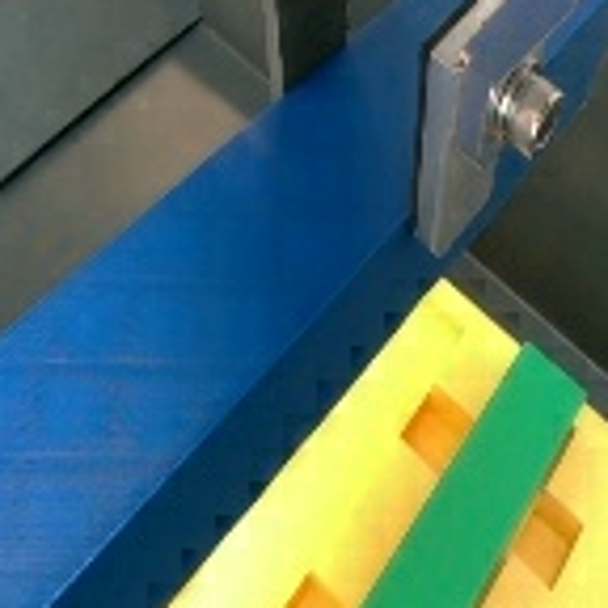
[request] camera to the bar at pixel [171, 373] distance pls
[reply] 126 millimetres
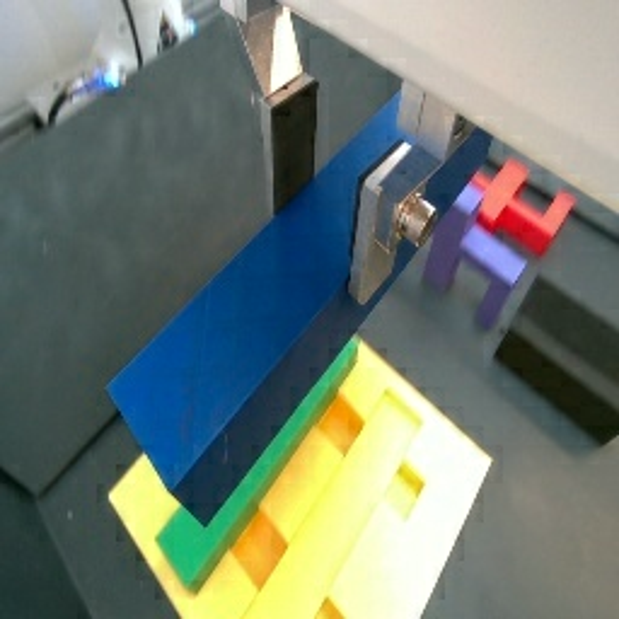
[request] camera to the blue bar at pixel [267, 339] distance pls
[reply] 139 millimetres
